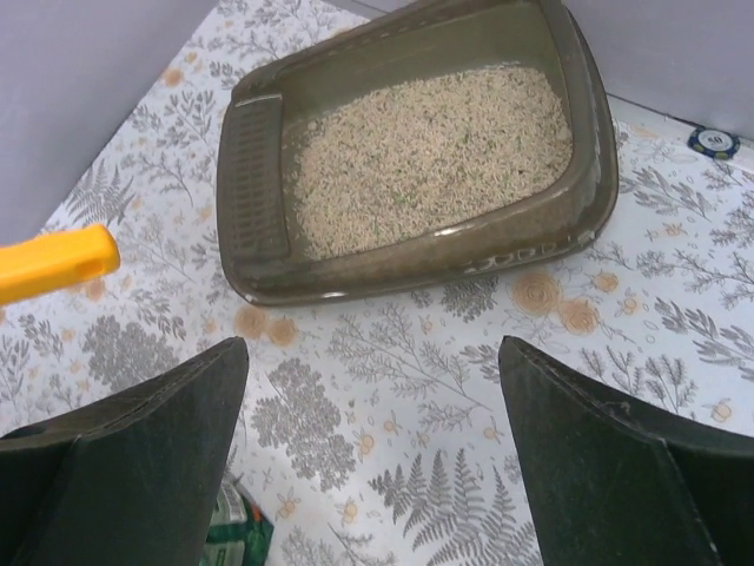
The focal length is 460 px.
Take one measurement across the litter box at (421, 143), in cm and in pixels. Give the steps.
Actual size ≈ 35.1 cm
Endpoints: (217, 184), (607, 106)
Size in the image = sqrt((607 - 217)^2 + (184 - 106)^2) = 398 px
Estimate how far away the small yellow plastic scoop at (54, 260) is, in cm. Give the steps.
Actual size ≈ 2.9 cm
Endpoints: (46, 233), (62, 286)
Size in the image = sqrt((62 - 46)^2 + (286 - 233)^2) = 55 px
Depth = focal length * actual size / size in the image = 460 * 2.9 / 55 = 24.3 cm
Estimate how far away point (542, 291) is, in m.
0.408
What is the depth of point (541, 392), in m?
0.112
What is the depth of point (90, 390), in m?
0.538
